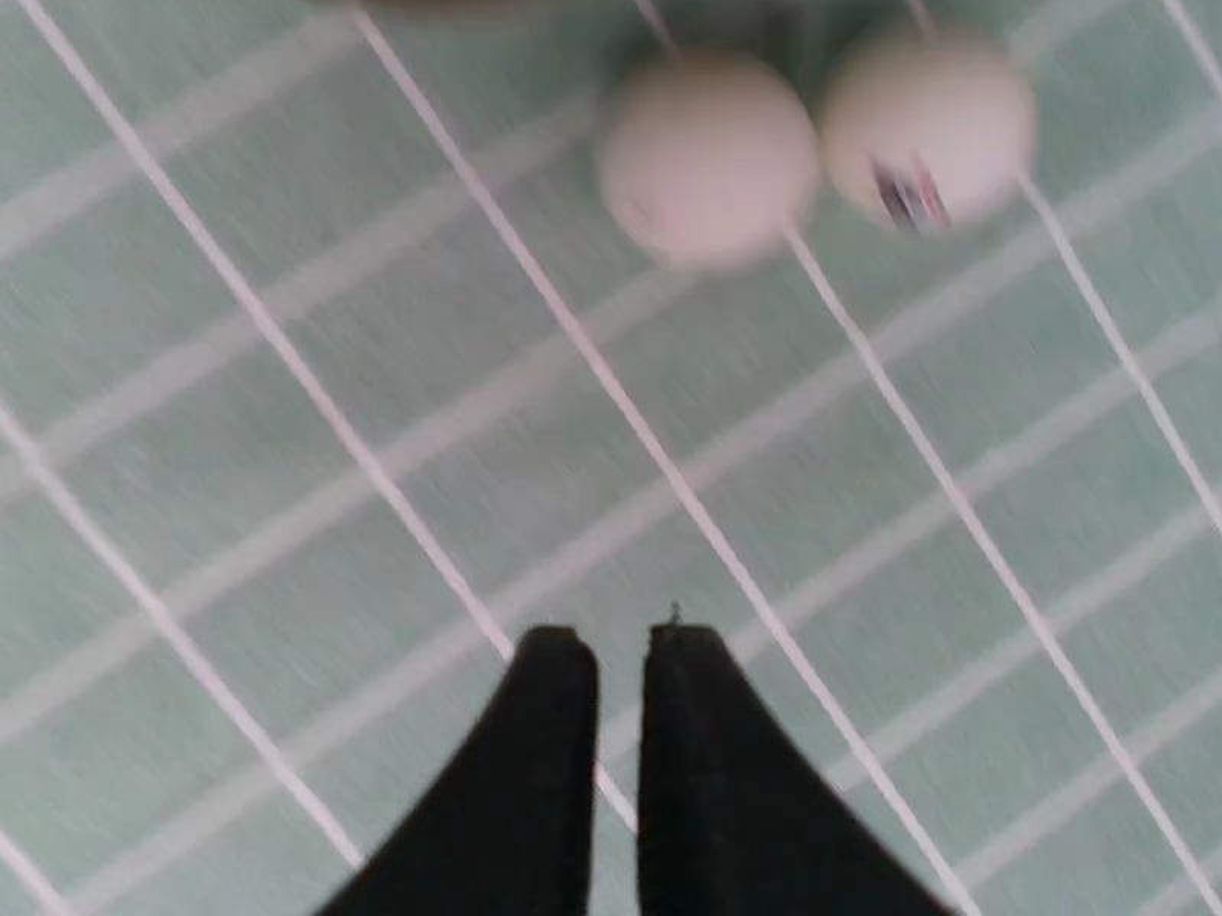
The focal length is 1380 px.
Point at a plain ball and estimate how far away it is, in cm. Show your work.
Position in the image: (705, 164)
Edges: (598, 162), (819, 162)
Size in the image = 819 - 598 = 221 px
True size ~ 4.3 cm
Distance = focal length * true size / size in the image = 1380 * 4.3 / 221 = 26.9 cm
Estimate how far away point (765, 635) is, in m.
0.294
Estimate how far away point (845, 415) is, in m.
0.294
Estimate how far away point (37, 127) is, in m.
0.261
